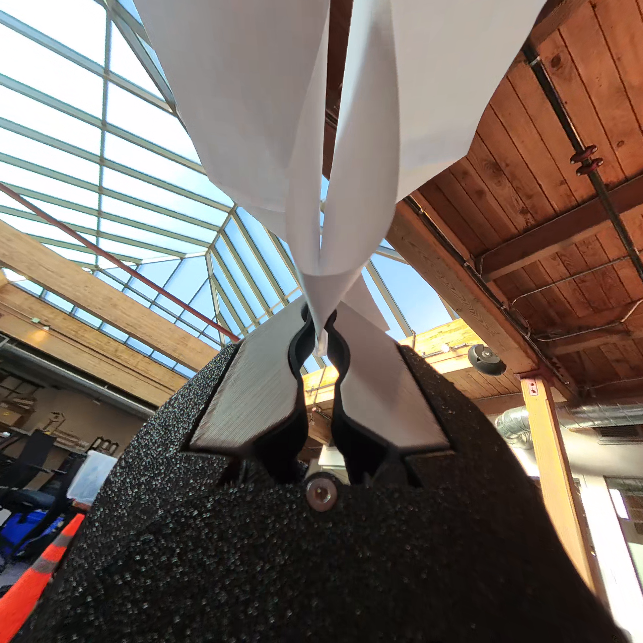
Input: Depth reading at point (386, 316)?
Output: 495 cm
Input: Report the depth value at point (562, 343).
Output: 273 cm
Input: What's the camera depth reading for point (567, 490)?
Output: 205 cm
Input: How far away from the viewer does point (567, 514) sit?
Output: 198 cm
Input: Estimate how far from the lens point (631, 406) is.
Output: 236 cm
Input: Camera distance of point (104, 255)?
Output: 487 cm
